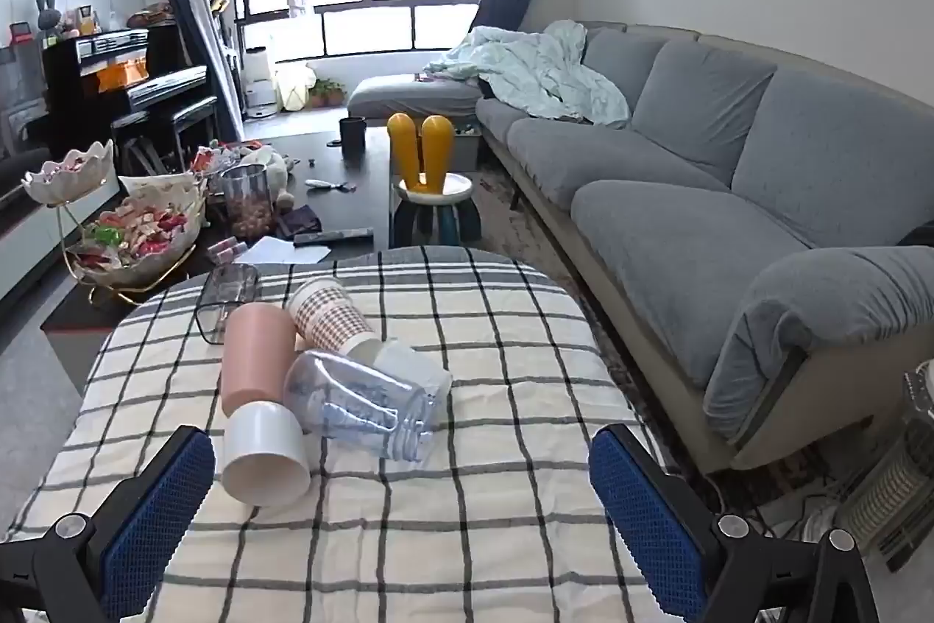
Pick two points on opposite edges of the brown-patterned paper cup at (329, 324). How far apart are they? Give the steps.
True size ≈ 6.1 cm
Edge pixels: (306, 341), (356, 306)
Apparent size = √((356 - 306)² + (341 - 306)²) = 61 px
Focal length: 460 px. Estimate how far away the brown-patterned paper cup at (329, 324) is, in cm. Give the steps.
Depth = focal length · true size / apparent size = 460 · 6.1 / 61 = 46.0 cm
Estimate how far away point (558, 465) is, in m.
0.345
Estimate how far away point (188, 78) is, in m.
2.619
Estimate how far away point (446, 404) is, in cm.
41.2
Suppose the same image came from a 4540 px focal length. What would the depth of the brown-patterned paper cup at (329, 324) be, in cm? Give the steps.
Depth = focal length · true size / apparent size = 4540 · 6.1 / 61 = 454.0 cm
